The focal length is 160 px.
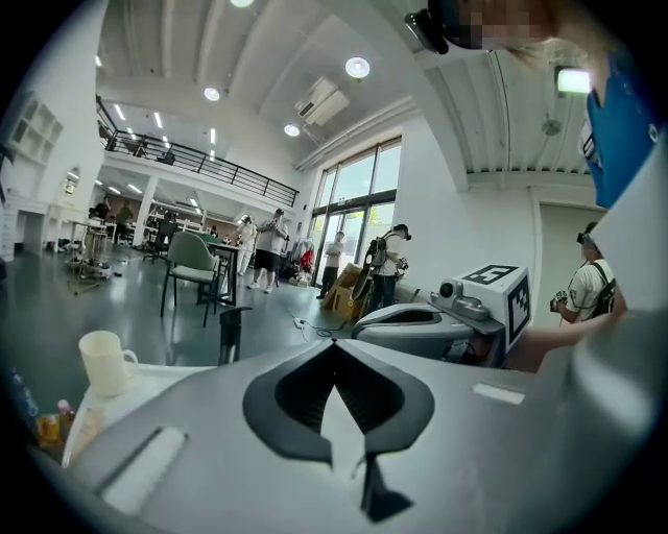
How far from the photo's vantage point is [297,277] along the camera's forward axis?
4.650 m

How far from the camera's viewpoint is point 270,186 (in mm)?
5713

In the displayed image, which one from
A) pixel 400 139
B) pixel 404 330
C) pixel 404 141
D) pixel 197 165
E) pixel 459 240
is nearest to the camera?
pixel 404 330

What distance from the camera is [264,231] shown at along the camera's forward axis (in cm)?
290.1

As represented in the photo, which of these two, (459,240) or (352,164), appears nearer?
(459,240)

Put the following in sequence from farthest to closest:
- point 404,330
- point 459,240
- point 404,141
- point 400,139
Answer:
point 400,139
point 404,141
point 459,240
point 404,330

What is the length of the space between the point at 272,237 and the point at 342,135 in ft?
12.594

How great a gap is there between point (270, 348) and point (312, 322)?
83.3 cm

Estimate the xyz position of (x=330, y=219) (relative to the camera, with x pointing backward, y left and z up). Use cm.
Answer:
(-491.6, 6.1, 133.3)

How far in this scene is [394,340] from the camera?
11.1cm

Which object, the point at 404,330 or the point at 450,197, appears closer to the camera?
the point at 404,330

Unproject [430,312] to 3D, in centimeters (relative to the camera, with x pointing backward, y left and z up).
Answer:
(-15.2, -10.7, -5.6)

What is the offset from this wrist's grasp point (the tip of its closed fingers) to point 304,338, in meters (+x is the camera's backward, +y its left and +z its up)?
(-1.410, 0.297, -0.748)

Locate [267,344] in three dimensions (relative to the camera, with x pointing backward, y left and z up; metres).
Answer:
(-1.232, 0.566, -0.735)

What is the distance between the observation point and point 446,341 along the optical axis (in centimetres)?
10.3

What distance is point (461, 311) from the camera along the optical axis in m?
0.128

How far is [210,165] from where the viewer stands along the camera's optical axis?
4372 millimetres

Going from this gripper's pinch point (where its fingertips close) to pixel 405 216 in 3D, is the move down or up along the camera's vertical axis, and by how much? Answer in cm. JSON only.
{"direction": "up", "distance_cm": 88.5}

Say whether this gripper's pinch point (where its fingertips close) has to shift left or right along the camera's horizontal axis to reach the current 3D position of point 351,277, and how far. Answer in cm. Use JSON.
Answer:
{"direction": "right", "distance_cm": 32.0}

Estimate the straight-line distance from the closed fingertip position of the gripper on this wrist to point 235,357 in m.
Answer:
0.257

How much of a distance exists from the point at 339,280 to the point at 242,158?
5.910m

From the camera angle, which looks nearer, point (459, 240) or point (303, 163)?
point (459, 240)

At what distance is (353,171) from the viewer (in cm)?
453.5

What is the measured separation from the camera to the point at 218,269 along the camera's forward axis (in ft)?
4.391

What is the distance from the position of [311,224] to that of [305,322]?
4.345m

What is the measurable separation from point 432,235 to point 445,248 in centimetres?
30.7

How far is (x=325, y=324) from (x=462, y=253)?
2203 millimetres
